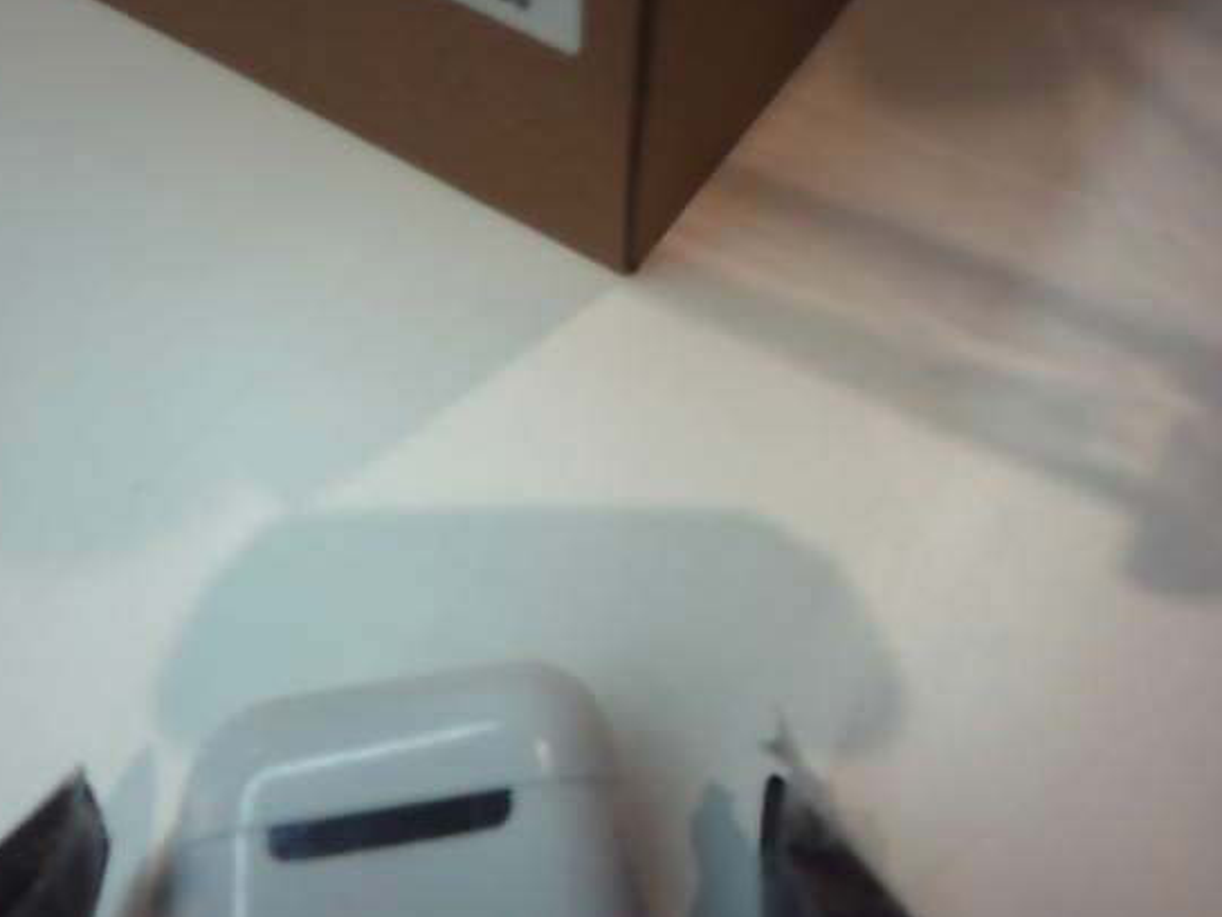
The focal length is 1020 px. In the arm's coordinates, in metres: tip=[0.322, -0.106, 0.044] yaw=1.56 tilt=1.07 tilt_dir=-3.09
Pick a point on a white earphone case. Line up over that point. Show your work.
White earphone case: at (405, 812)
Where the gripper would land: (459, 855)
Offset right in the picture ≈ -0.006 m
Offset up in the picture ≈ 0.004 m
Picture right, in the arm's axes = (cos(yaw), sin(yaw)) = (cos(1.56), sin(1.56)) = (0.011, 1.000)
Picture up, in the arm's axes = (-sin(yaw), cos(yaw)) = (-1.000, 0.011)
Move = offset right × picture right + offset up × picture up = -0.006 × (0.011, 1.000) + 0.004 × (-1.000, 0.011) = (-0.004, -0.006) m
New position = tip + move = (0.322, -0.106) + (-0.004, -0.006) = (0.318, -0.112) m
Distance to move = √((-0.004)² + (-0.006)²) = 0.007 m
Lined up before the move (within 0.02 m)? 0.007 < 0.02, so yes
